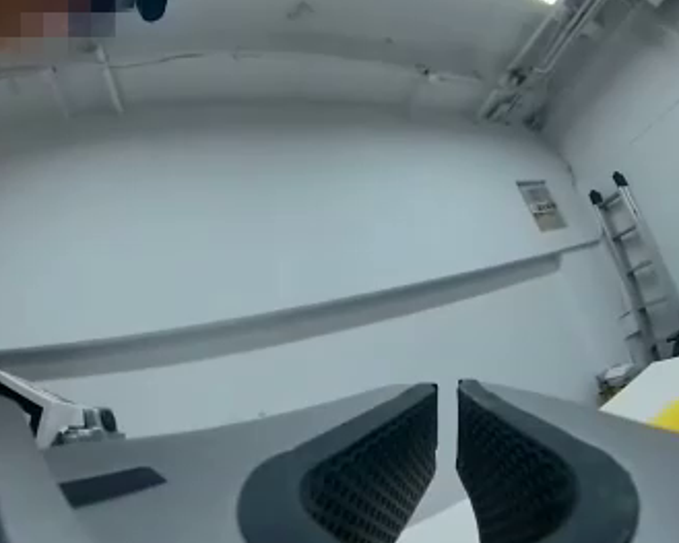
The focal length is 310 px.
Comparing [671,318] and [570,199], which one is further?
[570,199]

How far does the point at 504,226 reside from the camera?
7.327 ft

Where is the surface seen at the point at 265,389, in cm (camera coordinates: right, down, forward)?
(-40.7, 61.9, 170.1)

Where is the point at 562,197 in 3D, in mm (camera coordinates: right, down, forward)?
(2180, -712, 2496)

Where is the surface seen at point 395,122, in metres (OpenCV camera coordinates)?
(0.424, -1.263, 2.450)

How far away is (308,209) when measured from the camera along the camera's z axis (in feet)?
6.626

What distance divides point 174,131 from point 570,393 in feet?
11.394

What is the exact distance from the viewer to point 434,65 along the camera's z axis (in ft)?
7.667

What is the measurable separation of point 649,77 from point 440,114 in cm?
205.4

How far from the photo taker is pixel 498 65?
2330mm

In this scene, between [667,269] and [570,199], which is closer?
[667,269]

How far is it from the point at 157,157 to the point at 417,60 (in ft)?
7.111

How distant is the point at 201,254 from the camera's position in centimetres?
182.5

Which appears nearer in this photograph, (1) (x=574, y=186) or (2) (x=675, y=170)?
(2) (x=675, y=170)

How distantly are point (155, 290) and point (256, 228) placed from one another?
0.659 meters

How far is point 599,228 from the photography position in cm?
240.9

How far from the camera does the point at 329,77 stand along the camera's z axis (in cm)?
219.7

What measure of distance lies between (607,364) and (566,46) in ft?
9.561

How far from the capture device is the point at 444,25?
77.26 inches

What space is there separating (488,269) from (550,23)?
7.718 ft

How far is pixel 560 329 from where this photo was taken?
2071mm
